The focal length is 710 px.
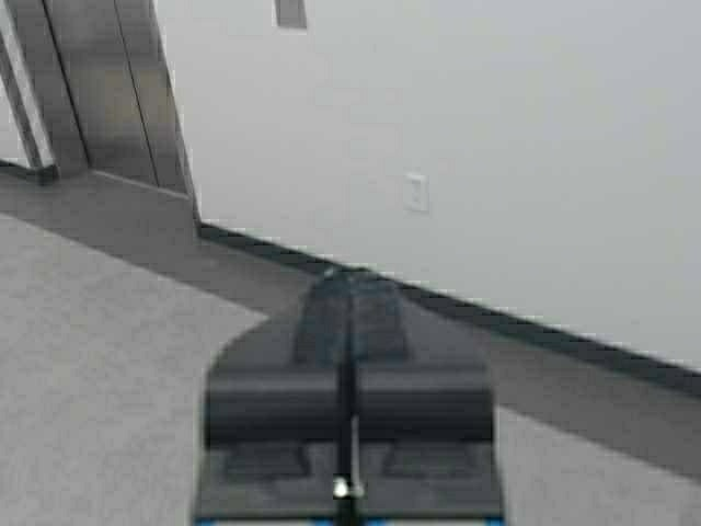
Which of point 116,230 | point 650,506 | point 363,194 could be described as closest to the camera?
point 650,506

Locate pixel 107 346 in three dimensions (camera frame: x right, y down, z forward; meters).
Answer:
(-0.822, 0.311, 2.166)

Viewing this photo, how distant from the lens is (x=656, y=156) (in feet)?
5.177

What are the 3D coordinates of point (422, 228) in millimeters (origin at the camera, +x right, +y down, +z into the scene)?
(135, -51, 2070)

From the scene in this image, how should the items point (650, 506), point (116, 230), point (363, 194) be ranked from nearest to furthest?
point (650, 506), point (363, 194), point (116, 230)

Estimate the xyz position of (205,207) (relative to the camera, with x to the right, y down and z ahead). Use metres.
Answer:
(-0.641, -0.143, 2.658)

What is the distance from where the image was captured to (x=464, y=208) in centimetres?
194.9

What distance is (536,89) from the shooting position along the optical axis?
5.511ft

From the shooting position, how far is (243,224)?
256.2cm

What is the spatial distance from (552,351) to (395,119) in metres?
0.781

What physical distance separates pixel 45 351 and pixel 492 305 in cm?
136.9

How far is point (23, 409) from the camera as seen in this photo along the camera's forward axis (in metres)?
1.940

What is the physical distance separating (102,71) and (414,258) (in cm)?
179.1

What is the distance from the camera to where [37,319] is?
234.7 centimetres

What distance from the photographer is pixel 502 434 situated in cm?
166.3

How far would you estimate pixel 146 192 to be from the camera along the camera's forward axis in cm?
322.7

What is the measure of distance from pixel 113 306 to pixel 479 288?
1.230 metres

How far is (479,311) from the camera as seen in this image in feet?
6.789

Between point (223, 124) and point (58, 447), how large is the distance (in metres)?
1.141

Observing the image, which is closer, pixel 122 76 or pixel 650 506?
pixel 650 506

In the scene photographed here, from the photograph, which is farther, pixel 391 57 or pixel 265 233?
pixel 265 233

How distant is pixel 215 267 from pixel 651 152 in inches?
61.59
